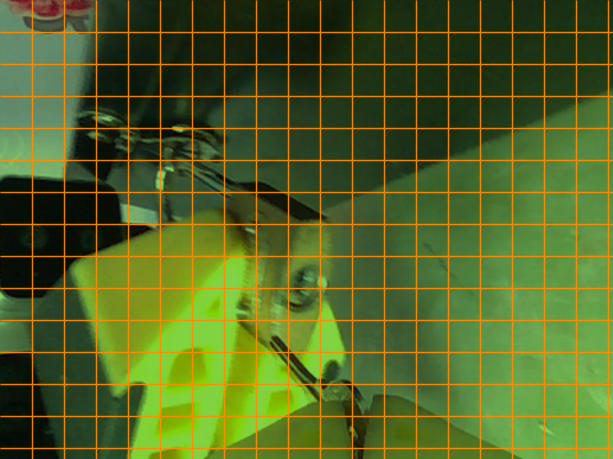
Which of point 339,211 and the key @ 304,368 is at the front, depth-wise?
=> key @ 304,368
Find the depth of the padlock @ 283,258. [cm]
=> 12.3
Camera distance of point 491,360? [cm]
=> 20.1
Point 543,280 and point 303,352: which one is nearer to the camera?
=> point 303,352
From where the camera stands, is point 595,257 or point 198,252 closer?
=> point 198,252
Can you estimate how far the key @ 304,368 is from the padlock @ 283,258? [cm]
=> 3.0
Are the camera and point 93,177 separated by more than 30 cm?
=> No.
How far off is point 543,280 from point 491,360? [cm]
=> 3.6
